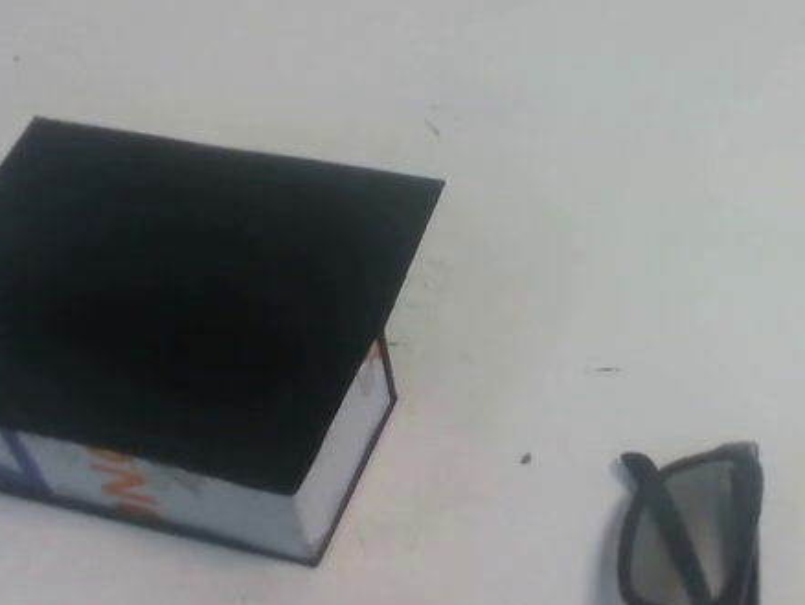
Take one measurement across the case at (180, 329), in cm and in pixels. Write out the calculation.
Real size ~ 14.0 cm
Edge pixels: (138, 520), (221, 147)
Size in pixels = sqrt((221 - 138)**2 + (520 - 147)**2) = 382 px
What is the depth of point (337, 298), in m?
0.368
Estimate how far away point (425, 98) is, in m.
0.519
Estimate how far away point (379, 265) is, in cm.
37.7
